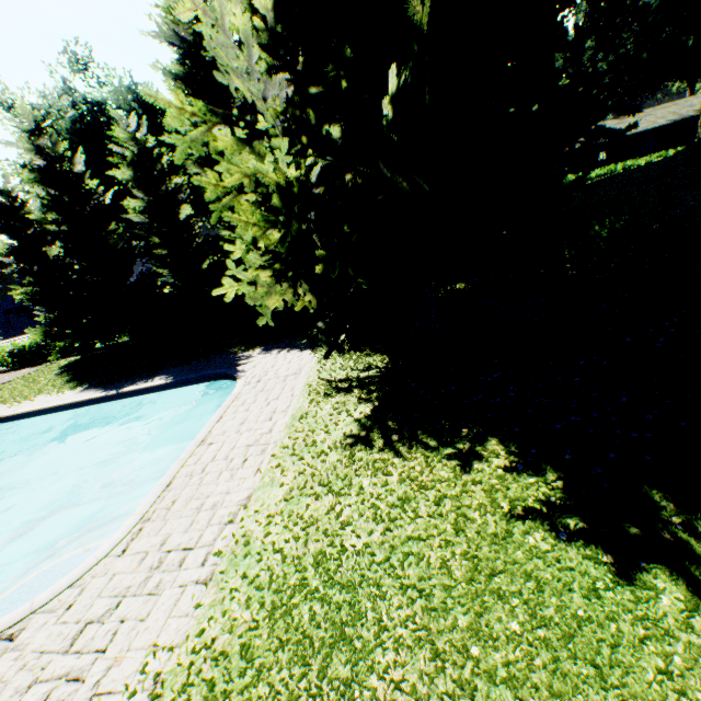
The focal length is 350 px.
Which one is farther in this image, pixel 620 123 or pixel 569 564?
pixel 620 123

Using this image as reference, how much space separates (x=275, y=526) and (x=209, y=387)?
995cm

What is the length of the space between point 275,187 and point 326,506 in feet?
18.3

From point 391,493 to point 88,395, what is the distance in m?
16.2

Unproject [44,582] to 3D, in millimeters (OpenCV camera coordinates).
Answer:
(-5531, 4185, 6332)

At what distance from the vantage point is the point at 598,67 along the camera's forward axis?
110ft

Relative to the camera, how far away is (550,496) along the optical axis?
5.09 meters

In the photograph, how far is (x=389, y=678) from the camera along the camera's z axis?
3.66 meters

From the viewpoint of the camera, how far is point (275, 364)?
13461mm

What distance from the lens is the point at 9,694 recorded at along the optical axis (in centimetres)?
455

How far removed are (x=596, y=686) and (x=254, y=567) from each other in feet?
14.1

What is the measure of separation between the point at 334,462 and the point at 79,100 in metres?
44.0

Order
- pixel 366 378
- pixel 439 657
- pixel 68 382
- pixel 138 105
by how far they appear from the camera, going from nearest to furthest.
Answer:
1. pixel 439 657
2. pixel 366 378
3. pixel 68 382
4. pixel 138 105

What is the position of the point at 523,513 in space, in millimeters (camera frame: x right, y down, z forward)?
(2486, 2344, 5051)

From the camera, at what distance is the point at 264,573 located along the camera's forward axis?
524 centimetres

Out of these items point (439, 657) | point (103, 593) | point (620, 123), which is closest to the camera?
point (439, 657)

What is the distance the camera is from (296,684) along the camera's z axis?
3.82 m

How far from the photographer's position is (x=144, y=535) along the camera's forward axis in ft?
21.8

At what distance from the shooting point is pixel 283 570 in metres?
5.16

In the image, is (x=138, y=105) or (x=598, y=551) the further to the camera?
(x=138, y=105)

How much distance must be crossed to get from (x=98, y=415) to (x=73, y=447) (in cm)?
266

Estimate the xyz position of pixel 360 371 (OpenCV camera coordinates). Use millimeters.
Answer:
(320, 656, 10766)
